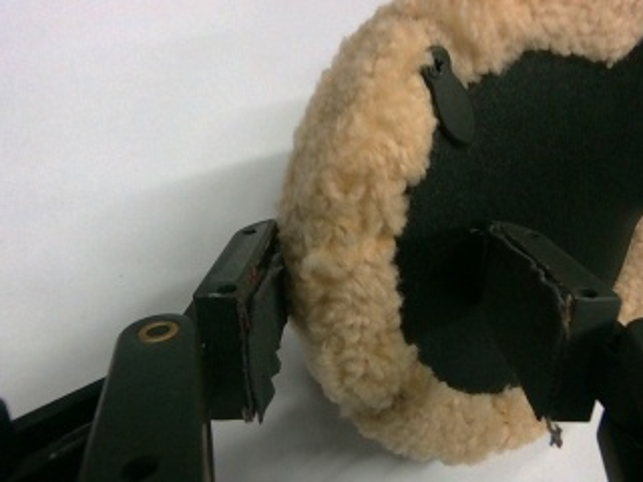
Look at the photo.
closest to lens, the surface at [33, 394] or the surface at [396, 163]: surface at [396, 163]
nearest to cam (the surface at [633, 131]|the surface at [262, 115]): surface at [633, 131]
deeper object, the surface at [360, 332] vs the surface at [199, 145]: surface at [199, 145]
the surface at [451, 262] depth (m): 0.102
the surface at [396, 163] distance from the surface at [451, 262] (m): 0.029
distance from the surface at [360, 332] to the surface at [33, 394] (m): 0.088
